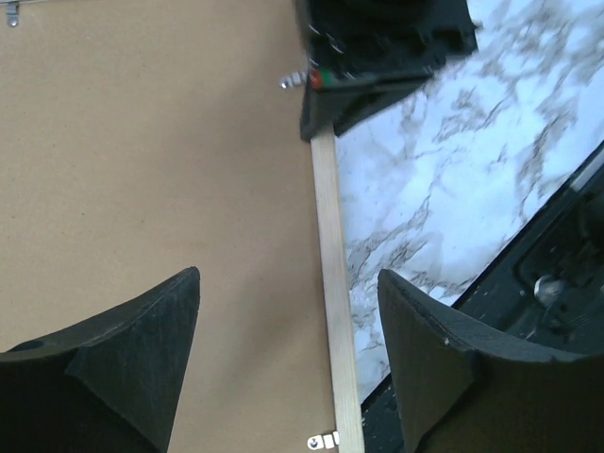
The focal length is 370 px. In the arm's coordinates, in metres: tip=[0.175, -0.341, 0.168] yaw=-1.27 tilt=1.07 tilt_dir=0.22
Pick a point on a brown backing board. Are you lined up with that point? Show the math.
Brown backing board: at (142, 142)
Going straight down, the gripper lands at: (272, 287)
Gap right in the image ≈ -0.090 m
Gap up in the image ≈ 0.098 m
Image right, in the arm's axes = (cos(yaw), sin(yaw)) = (cos(-1.27), sin(-1.27)) = (0.296, -0.955)
Image up, in the arm's axes = (-sin(yaw), cos(yaw)) = (0.955, 0.296)
Move = gap right × image right + gap up × image up = -0.090 × (0.296, -0.955) + 0.098 × (0.955, 0.296) = (0.067, 0.115) m
New position = tip + move = (0.175, -0.341) + (0.067, 0.115) = (0.242, -0.226) m
Distance to move = √(0.067² + 0.115²) = 0.133 m
Lined up (within 0.02 m)? 0.133 ≥ 0.02, so no
